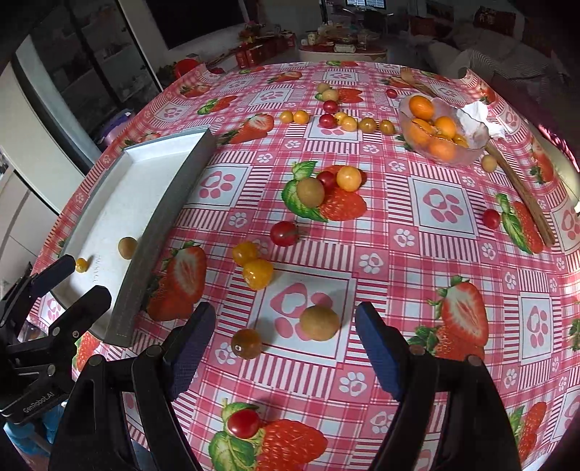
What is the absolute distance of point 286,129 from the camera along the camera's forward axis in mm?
280

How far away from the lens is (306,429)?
11.7 centimetres

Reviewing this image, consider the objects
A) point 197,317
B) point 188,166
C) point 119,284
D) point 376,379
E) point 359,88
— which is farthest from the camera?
point 359,88

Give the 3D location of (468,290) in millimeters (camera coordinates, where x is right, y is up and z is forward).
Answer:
(154, -36, 137)

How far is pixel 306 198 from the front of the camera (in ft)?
0.626

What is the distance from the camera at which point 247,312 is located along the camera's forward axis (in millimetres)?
169

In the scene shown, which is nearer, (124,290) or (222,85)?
(124,290)

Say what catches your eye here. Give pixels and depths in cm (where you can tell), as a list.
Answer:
- tan fruit (319, 322): 13.5 cm
- red tomato (284, 233): 17.7 cm
- brownish tomato (247, 343): 14.0 cm
- strawberry-print tablecloth (435, 290): 14.7 cm
- wooden spoon (522, 192)

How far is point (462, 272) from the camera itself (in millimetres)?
146

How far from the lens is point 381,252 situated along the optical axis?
17.1 cm

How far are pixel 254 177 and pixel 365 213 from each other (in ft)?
0.418

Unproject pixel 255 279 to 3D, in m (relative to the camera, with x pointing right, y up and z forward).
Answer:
(-0.021, -0.024, 0.162)

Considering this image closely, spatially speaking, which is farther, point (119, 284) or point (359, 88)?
point (359, 88)

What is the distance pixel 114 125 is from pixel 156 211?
4.577ft

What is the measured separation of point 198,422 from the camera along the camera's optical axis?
0.127 meters

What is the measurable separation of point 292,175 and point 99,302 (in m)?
0.213

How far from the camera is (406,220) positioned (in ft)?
0.591

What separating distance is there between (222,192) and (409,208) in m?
0.197
